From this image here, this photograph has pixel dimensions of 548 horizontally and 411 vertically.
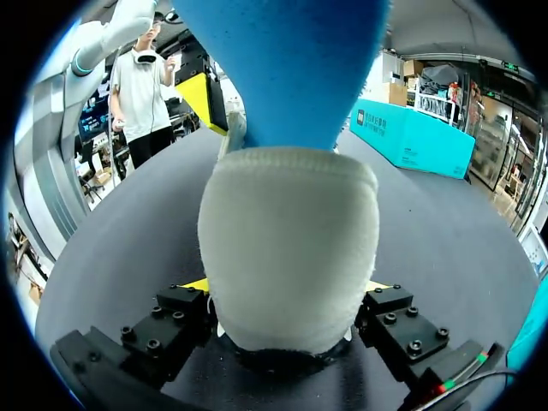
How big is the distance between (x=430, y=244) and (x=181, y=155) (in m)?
0.545

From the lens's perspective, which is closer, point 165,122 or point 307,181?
point 307,181

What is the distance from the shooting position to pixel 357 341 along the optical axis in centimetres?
9.6

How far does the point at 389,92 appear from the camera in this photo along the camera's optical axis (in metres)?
1.849

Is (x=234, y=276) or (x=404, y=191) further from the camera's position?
(x=404, y=191)

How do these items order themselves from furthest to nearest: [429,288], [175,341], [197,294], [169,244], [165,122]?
[165,122], [169,244], [429,288], [197,294], [175,341]

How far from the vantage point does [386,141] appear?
1.226ft

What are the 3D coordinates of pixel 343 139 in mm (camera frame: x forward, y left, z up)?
(494, -174, 214)

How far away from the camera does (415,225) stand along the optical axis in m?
0.193

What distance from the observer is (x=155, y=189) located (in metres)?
0.264

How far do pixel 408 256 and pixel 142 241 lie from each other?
0.305 m

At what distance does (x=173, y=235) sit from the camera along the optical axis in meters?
0.178

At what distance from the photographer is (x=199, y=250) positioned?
0.163 metres

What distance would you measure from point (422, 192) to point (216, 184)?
1.149 feet

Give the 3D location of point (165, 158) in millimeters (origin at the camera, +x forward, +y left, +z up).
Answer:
(399, 330, 143)

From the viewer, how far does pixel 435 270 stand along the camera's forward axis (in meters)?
0.135

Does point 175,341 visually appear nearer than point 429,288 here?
Yes

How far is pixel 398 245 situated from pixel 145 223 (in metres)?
0.317

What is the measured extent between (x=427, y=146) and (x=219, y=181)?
456 mm

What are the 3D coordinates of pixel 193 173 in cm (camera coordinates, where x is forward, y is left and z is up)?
(30.9, 17.9, 7.2)

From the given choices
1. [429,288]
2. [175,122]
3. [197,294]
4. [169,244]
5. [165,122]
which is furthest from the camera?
[175,122]

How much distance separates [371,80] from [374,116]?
178.44 inches

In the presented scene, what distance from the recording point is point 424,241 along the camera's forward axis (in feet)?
0.559
